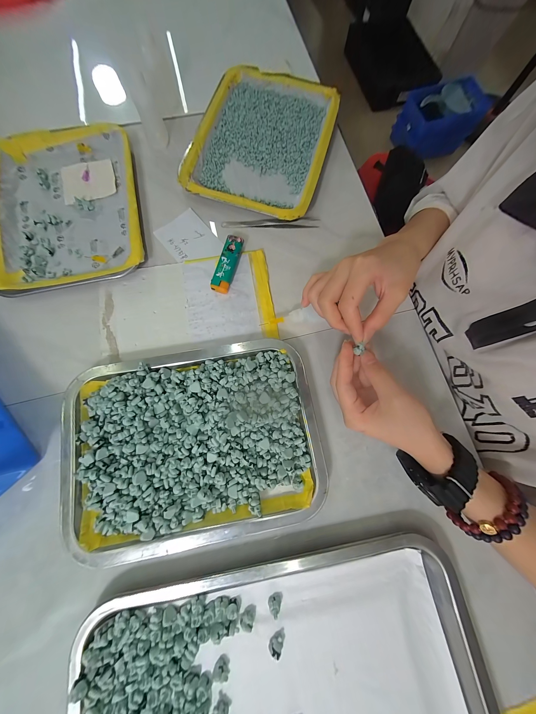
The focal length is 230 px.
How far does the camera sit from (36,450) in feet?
0.828

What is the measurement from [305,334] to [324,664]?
32.3cm

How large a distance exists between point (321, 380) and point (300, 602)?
0.722 feet

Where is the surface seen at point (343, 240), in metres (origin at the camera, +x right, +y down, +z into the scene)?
(0.108, -0.165, 0.322)

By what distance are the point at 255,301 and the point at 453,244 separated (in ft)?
0.757

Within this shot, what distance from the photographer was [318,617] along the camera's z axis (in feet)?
0.707

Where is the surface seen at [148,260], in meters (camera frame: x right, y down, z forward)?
(-0.160, -0.129, 0.305)

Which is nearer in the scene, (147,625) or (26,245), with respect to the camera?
(147,625)

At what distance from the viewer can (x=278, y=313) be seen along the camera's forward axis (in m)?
0.293

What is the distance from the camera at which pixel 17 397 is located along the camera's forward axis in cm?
26.5

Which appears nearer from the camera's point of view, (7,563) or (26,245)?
(7,563)

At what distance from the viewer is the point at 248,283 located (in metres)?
0.299

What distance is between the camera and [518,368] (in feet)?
0.633

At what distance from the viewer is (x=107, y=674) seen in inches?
7.76

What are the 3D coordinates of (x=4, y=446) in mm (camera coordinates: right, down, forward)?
(-260, 88, 223)

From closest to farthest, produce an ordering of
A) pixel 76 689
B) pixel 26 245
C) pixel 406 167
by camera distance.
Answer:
pixel 76 689 → pixel 26 245 → pixel 406 167

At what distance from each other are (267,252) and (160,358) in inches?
7.77

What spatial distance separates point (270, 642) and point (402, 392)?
0.261 meters

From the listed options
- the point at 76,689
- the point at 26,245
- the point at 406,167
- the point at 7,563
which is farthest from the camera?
the point at 406,167

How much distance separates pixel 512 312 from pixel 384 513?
22.9cm

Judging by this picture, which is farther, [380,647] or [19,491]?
[19,491]

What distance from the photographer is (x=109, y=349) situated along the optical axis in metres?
0.276

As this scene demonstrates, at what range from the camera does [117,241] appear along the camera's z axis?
1.028 ft
